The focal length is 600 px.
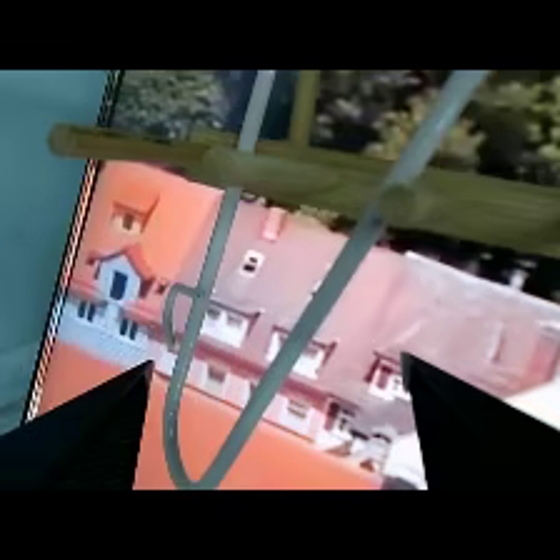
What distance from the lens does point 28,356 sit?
280 millimetres

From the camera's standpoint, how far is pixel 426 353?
20.8 cm

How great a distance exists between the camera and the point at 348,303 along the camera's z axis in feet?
0.71

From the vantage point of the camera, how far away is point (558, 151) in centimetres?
18.3

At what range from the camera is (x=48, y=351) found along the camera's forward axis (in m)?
0.27

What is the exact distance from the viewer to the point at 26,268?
0.902ft

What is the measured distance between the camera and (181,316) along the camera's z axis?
24.5cm

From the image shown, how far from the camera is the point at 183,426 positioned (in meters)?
0.25

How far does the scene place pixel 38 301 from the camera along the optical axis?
0.28 metres
